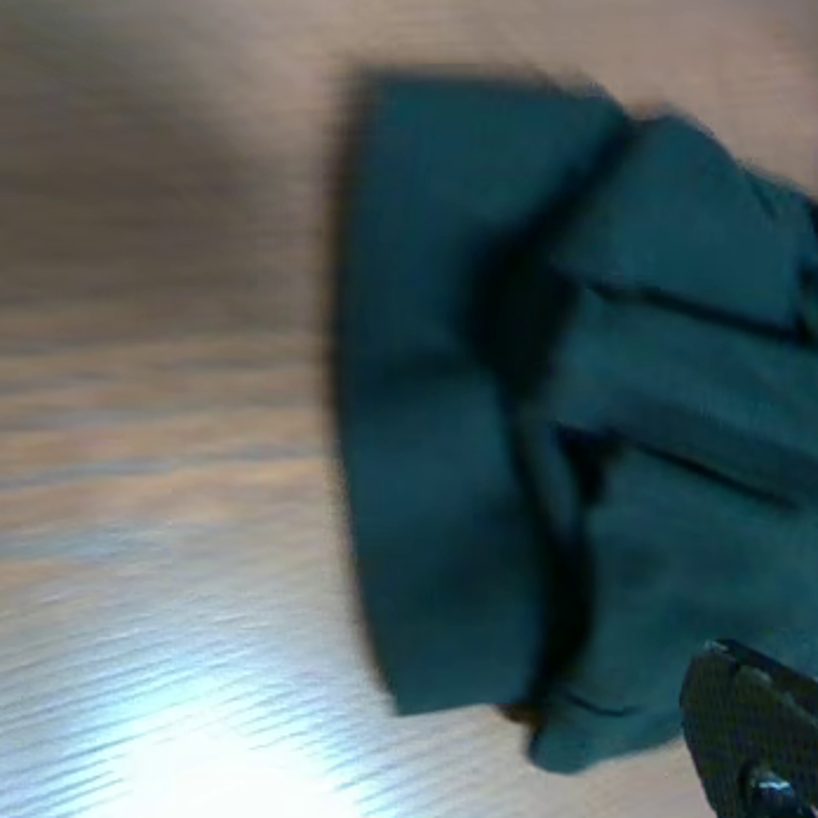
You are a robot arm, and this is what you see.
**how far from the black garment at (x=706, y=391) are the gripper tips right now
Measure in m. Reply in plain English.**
It's 0.152 meters.

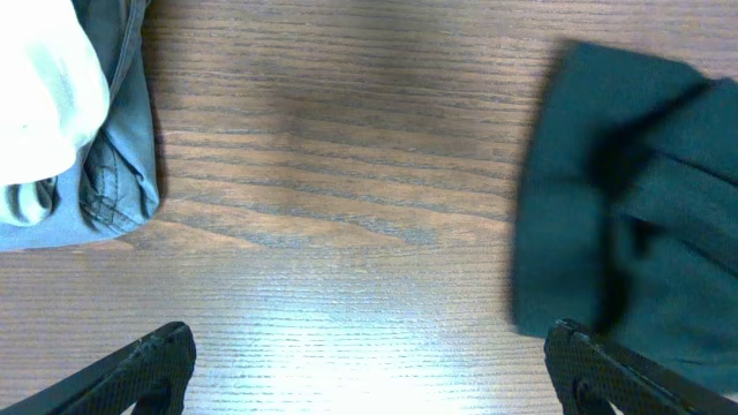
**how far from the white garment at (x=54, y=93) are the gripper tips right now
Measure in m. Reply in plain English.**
It's 0.145 meters.

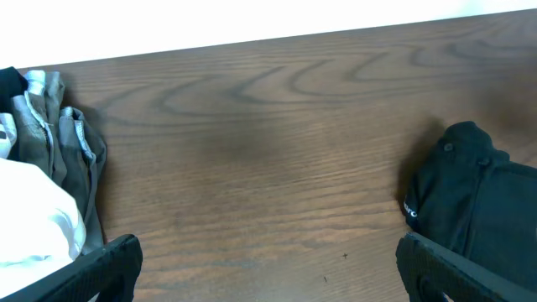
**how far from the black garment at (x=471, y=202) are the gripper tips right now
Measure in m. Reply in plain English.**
It's 0.367 meters.

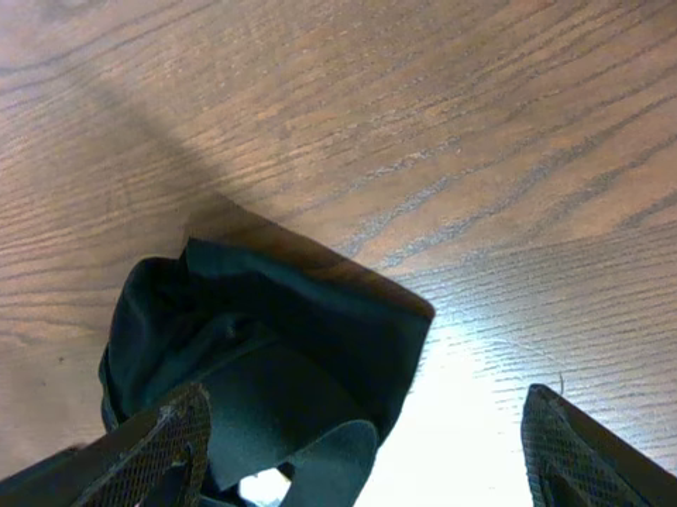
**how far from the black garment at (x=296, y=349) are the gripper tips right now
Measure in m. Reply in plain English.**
It's 0.169 meters.

